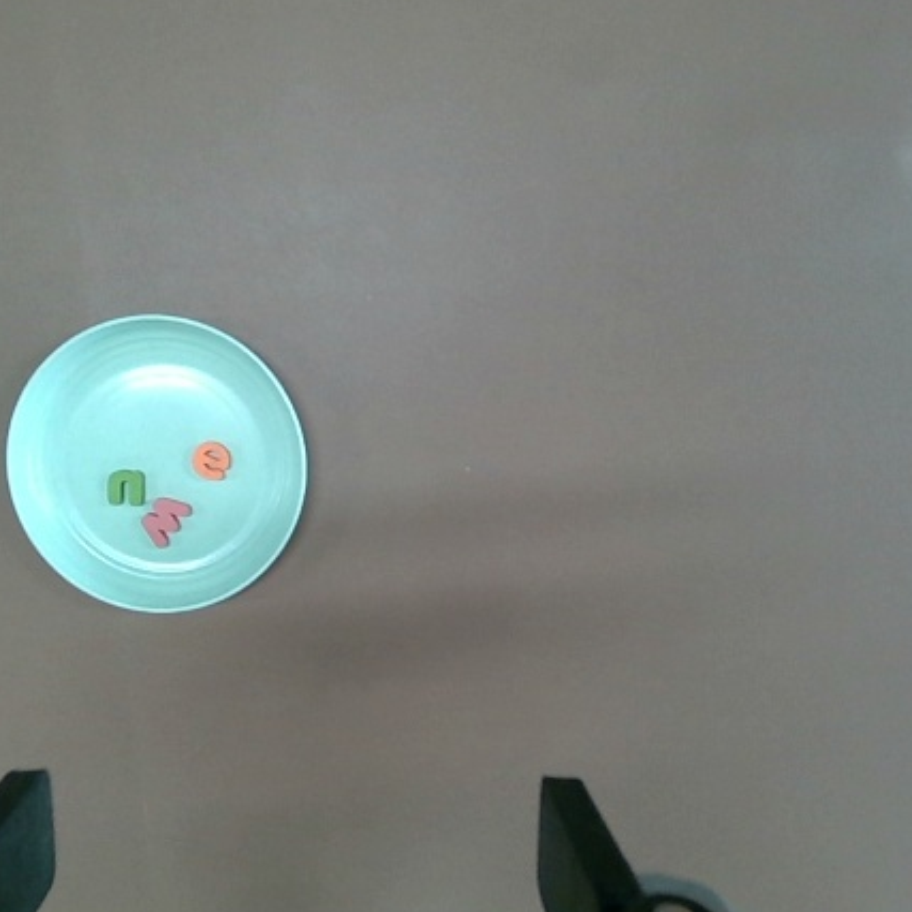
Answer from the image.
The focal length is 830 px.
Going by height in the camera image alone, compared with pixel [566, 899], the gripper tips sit higher.
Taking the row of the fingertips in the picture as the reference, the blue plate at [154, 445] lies above it.
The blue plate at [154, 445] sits 17.0 inches from the gripper's fingertips.
